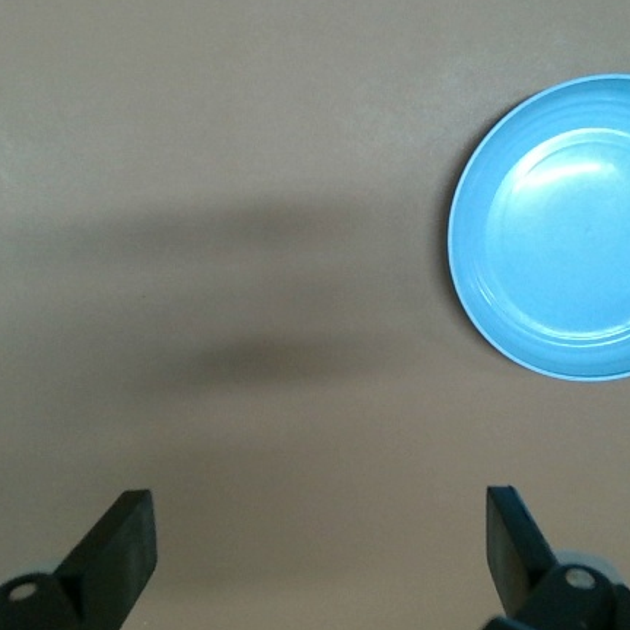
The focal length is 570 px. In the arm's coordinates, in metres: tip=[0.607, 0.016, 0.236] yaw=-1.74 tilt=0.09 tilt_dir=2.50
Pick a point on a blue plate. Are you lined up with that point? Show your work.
Blue plate: pixel (604, 226)
Going straight down, the gripper lands at: (354, 307)
Gap right in the image ≈ 0.168 m
Gap up in the image ≈ 0.056 m
Image right, in the arm's axes = (cos(yaw), sin(yaw)) = (cos(-1.74), sin(-1.74)) = (-0.168, -0.986)
Image up, in the arm's axes = (-sin(yaw), cos(yaw)) = (0.986, -0.168)
Move = gap right × image right + gap up × image up = 0.168 × (-0.168, -0.986) + 0.056 × (0.986, -0.168) = (0.027, -0.175) m
Goal = tip + move = (0.607, 0.016) + (0.027, -0.175) = (0.634, -0.159) m
Distance to move = √(0.027² + (-0.175)²) = 0.177 m
Lined up (within 0.02 m)? 0.177 ≥ 0.02, so no
